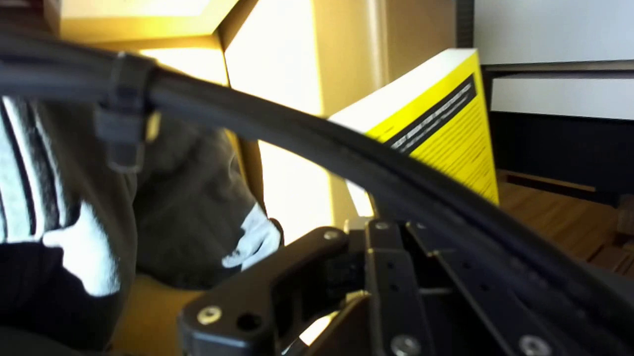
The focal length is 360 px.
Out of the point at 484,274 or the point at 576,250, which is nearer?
the point at 484,274

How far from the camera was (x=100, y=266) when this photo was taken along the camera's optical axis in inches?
10.85

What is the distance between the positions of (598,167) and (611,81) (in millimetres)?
305

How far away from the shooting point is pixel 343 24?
0.289m

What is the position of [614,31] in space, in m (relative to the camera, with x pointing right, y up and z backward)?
(0.919, 0.459, -1.133)

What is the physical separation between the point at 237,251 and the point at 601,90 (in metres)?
1.328

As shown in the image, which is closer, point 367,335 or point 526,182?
point 367,335

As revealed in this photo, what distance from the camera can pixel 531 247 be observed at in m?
0.082

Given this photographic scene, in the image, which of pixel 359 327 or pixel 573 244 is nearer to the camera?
pixel 359 327

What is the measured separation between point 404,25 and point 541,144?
1.387 meters

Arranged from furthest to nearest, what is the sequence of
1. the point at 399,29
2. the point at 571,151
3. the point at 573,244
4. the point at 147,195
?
the point at 573,244 → the point at 571,151 → the point at 147,195 → the point at 399,29

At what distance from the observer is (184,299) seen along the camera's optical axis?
0.440m

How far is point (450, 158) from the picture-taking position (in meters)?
0.285

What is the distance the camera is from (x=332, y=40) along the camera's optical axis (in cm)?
30.4

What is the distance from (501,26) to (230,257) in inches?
55.72

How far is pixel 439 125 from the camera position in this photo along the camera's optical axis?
268 mm

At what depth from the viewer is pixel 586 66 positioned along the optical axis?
1.221m

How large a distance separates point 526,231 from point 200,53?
443mm

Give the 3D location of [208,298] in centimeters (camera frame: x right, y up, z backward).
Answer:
(-2.8, -3.0, -9.2)

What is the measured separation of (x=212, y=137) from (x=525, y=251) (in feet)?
1.289

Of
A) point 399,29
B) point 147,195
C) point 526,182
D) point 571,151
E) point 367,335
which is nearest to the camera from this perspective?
point 367,335

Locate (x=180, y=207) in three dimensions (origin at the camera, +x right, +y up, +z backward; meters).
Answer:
(-0.154, -0.032, -0.401)

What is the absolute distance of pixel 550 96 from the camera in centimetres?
132.0
